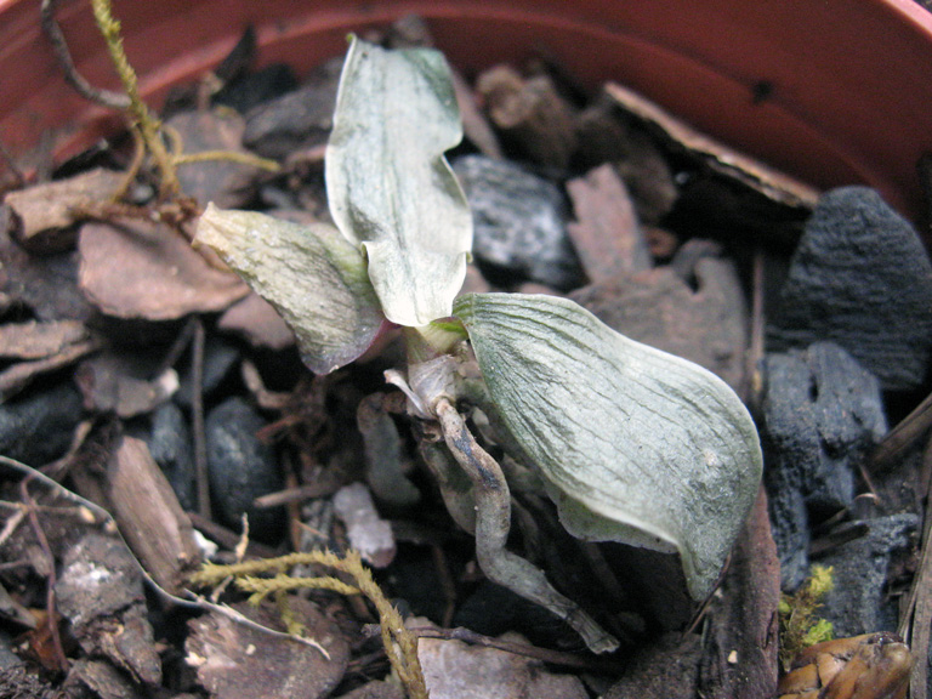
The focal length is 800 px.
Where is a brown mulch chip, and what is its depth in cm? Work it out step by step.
Position in the image: (151, 273)
Opposite edges: (80, 254), (242, 297)
Size in pixels = √((242 - 80)² + (297 - 254)²) = 168 px
Real size ≈ 1.9 cm
Distance = focal length · real size / size in pixels = 800 · 1.9 / 168 = 9.0 cm
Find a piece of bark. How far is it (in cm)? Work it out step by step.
Position in the image: (716, 151)
Opposite edges: (604, 87), (813, 204)
Size in pixels = √((813 - 604)² + (204 - 87)²) = 240 px
Real size ≈ 3.0 cm
Distance = focal length · real size / size in pixels = 800 · 3.0 / 240 = 10.0 cm
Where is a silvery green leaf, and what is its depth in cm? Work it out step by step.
Position in the image: (619, 430)
Opposite edges: (464, 296), (738, 532)
Size in pixels = √((738 - 464)² + (532 - 296)²) = 362 px
Real size ≈ 3.2 cm
Distance = focal length · real size / size in pixels = 800 · 3.2 / 362 = 7.1 cm
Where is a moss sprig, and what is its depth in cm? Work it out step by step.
Position in the image: (805, 615)
Opposite edges: (784, 671), (823, 566)
Size in pixels = √((823 - 784)² + (671 - 566)²) = 112 px
Real size ≈ 1.1 cm
Distance = focal length · real size / size in pixels = 800 · 1.1 / 112 = 7.9 cm
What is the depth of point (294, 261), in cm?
7.8
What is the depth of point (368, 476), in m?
0.087
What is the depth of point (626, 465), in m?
0.067
